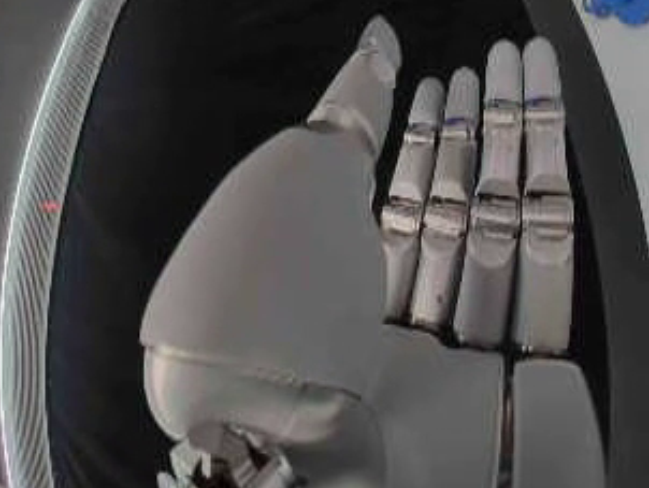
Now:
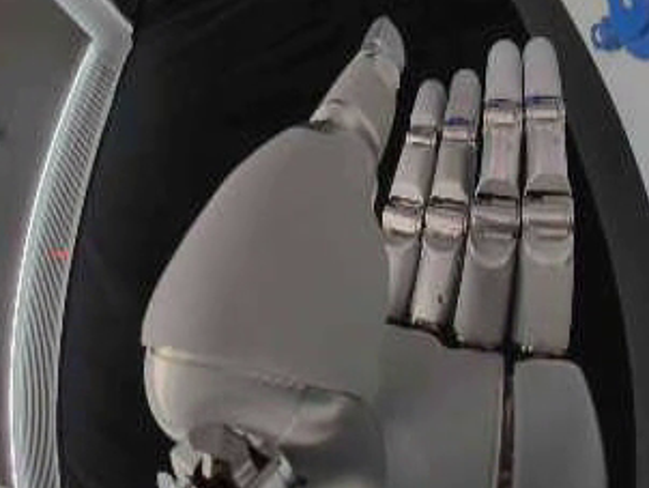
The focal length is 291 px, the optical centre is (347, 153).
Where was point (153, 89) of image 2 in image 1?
[147, 42]
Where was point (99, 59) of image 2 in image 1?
[93, 10]
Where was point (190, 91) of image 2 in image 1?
[185, 44]
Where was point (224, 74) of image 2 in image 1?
[220, 27]
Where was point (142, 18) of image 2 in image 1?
out of view
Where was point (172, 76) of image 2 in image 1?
[167, 29]
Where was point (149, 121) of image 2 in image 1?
[142, 74]
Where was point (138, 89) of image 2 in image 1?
[132, 42]
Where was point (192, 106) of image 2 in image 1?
[187, 59]
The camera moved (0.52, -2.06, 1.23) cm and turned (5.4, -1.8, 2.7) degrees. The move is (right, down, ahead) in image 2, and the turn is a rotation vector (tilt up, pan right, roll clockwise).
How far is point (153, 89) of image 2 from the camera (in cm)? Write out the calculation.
Same point in image 1: (147, 42)
Lens distortion: too large to triangulate
Depth: about 130.5 cm
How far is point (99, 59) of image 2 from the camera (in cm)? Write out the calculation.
Same point in image 1: (93, 10)
Lens distortion: too large to triangulate
Depth: about 144.2 cm
